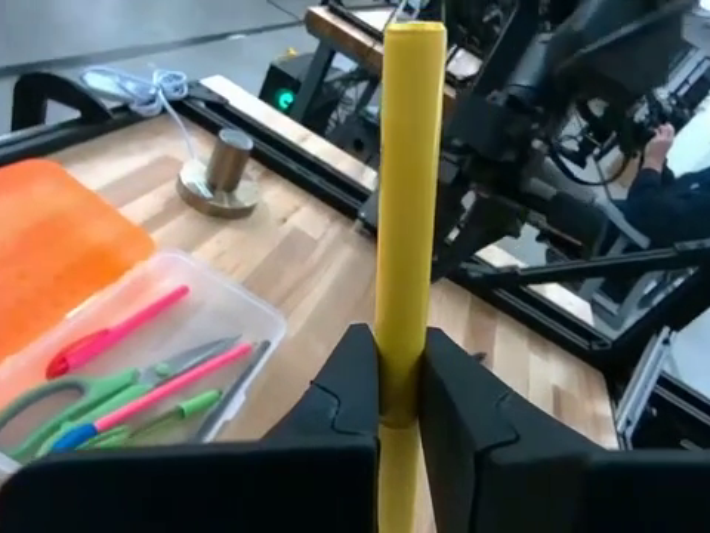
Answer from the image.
**Question:** Pixel (435, 36) and pixel (423, 237): distance? Answer in metres. Number only.
**Answer:** 0.032

**Question:** Not the pixel distance, the real one: how far is pixel (117, 364) from pixel (478, 166)? Answer in metres. Number only.
**Answer:** 0.311

**Question:** In this photo, does pixel (509, 108) lie less than 0.2 m from the point the shot was taken from? True or false?
**Answer:** false

**Question:** How much distance separates the camera from pixel (435, 36)? Answer in metres. Number only.
**Answer:** 0.069

**Question:** Estimate how far from the lens pixel (478, 166) is. Answer in metres. Number only.
**Answer:** 0.359

**Question:** Is pixel (417, 182) or is pixel (133, 133) the farther one from the camera?
**Answer:** pixel (133, 133)

**Question:** Which is closer to where the photo was taken from, pixel (117, 364) or pixel (423, 237)?
**Answer:** pixel (423, 237)

**Question:** Q: distance between pixel (133, 133) and pixel (509, 108)? Answer in metres. Number only.
**Answer:** 0.464

